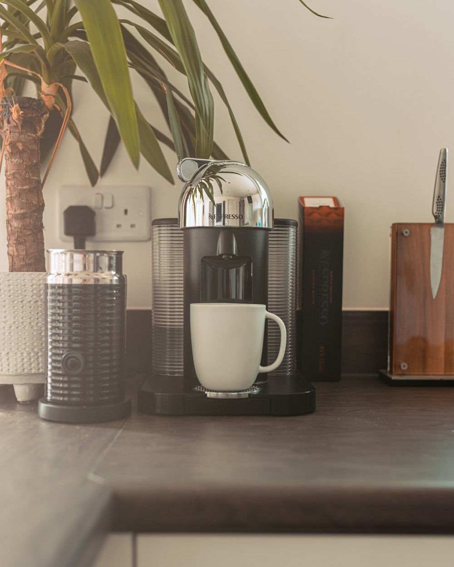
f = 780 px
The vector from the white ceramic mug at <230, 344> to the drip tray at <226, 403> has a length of seven centimetres.
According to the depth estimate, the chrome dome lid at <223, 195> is ninety-two centimetres from the camera.
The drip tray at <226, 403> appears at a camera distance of ninety-one centimetres.
